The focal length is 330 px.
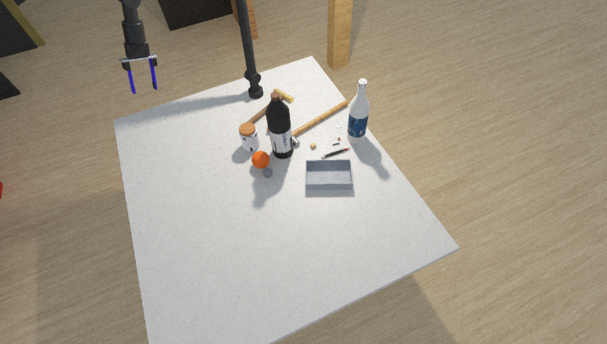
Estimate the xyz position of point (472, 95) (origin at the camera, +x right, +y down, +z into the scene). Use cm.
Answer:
(125.6, -56.7, 247.5)

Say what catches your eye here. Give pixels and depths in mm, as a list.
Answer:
- jar [249, 136]: 1321 mm
- hammer [316, 121]: 1451 mm
- bottle [358, 115]: 1257 mm

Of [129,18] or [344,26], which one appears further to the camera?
[344,26]

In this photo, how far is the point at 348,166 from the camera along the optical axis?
1331mm

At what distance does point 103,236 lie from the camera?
195.7 centimetres

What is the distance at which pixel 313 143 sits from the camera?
138.5 centimetres

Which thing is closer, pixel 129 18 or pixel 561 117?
pixel 129 18

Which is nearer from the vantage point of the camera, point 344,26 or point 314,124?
point 314,124

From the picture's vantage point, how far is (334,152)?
136.1 cm

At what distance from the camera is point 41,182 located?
2.197 meters

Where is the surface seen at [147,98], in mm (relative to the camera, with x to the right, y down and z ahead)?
(-1230, -576, 2612)

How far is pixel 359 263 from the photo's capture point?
111.1 cm

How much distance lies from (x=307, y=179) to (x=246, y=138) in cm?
29.2

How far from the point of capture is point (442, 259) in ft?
5.882

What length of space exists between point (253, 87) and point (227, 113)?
168mm

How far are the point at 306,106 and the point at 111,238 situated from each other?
1393 millimetres

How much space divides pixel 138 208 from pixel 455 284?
5.061 ft

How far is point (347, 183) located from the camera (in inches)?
48.77
